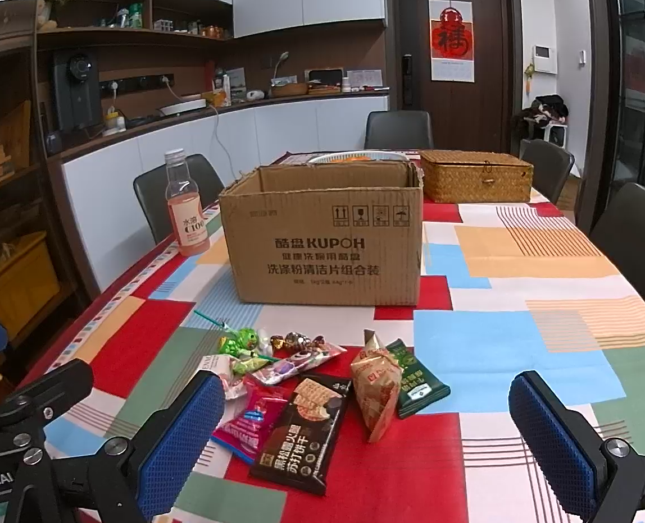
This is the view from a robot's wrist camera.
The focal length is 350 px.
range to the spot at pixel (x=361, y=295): 41.1 centimeters
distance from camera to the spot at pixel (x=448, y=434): 24.6 centimeters
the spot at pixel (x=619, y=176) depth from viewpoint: 137.0 centimeters
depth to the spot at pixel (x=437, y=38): 207.4 centimeters
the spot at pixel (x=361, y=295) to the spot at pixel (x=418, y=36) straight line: 248.5 centimeters
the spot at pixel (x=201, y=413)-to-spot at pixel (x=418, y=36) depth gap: 200.4 centimeters
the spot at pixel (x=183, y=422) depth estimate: 8.3 centimeters
